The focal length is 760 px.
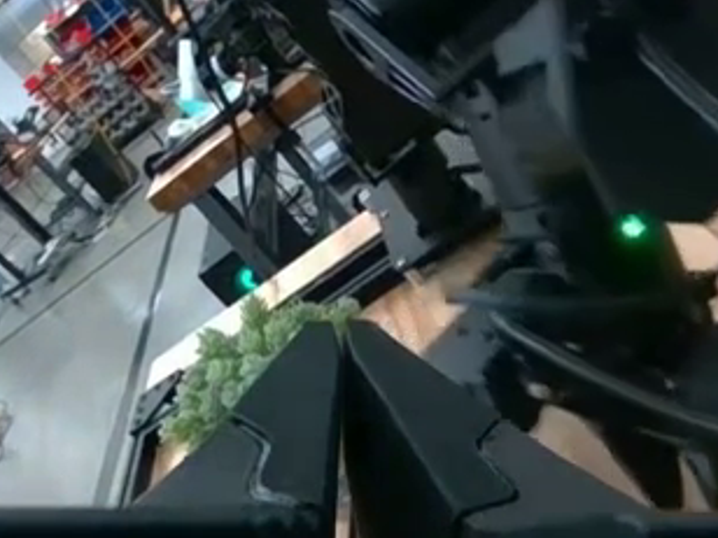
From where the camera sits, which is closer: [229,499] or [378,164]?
[229,499]

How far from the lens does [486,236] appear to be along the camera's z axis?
65.7cm

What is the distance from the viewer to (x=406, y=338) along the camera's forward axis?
62.1 centimetres

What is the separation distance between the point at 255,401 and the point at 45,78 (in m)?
5.529

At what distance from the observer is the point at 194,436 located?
0.462 meters

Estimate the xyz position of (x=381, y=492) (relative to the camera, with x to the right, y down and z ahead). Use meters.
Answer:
(0.002, 0.024, 0.082)

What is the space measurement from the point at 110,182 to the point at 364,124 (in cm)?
513.4

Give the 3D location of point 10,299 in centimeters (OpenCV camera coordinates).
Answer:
(-256.3, 22.6, 532.9)

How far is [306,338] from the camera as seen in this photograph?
98 mm

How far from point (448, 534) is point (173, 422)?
439 millimetres

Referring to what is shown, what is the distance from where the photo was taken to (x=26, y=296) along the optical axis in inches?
208.62

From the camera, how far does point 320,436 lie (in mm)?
71

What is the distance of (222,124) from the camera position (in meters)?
1.725

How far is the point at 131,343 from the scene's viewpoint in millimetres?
3683

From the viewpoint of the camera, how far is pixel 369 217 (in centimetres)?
81.4

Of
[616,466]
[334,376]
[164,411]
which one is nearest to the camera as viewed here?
[334,376]

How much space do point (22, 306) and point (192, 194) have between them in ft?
13.219

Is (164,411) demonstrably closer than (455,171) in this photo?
No

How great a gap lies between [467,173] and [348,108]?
0.129 m

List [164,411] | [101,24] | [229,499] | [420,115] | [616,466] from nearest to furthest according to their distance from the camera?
1. [229,499]
2. [616,466]
3. [420,115]
4. [164,411]
5. [101,24]

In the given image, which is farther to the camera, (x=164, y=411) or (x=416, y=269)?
(x=164, y=411)

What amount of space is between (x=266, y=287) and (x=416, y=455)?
2.600ft

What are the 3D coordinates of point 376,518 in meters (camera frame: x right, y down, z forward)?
(0.002, 0.027, 0.085)
